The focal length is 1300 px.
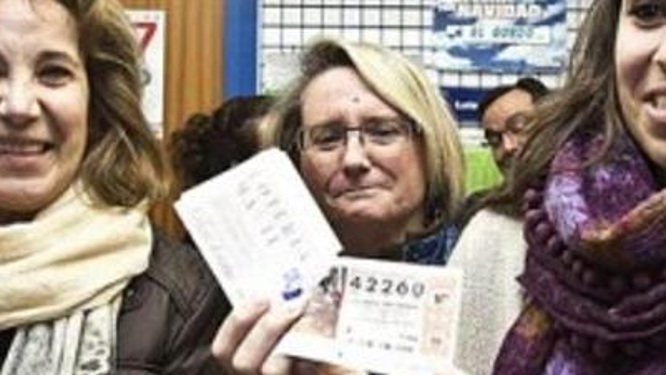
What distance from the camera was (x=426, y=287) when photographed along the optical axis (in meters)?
1.19

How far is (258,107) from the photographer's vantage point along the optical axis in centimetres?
291

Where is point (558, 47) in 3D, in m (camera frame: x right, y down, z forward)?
(0.68, -0.42, 3.89)

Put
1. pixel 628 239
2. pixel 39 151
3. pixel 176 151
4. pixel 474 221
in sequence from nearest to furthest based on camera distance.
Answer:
pixel 628 239, pixel 474 221, pixel 39 151, pixel 176 151

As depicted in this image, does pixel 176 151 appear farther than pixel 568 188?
Yes

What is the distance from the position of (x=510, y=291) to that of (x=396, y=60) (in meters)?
0.83

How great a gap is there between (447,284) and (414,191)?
31.7 inches

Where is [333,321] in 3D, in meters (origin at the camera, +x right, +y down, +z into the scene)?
(0.00, 0.13, 1.22)

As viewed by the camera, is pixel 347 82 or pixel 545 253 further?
pixel 347 82

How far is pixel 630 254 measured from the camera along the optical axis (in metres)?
1.12

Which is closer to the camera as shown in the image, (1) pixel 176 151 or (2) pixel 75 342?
(2) pixel 75 342

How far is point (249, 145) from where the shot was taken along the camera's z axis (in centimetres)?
274

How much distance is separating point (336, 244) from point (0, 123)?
0.51 meters

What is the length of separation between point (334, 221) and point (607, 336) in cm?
90

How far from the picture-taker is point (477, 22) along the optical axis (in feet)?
12.7

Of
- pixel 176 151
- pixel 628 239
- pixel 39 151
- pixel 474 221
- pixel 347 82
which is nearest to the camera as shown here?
pixel 628 239

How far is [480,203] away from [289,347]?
1.02ft

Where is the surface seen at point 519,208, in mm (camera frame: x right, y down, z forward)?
(191, 21, 1325)

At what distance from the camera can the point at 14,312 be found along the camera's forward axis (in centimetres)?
152

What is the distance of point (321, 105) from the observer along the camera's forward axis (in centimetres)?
204

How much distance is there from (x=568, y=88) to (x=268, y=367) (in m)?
0.43

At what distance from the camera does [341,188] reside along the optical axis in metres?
1.96

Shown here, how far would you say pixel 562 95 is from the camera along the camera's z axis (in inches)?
52.9
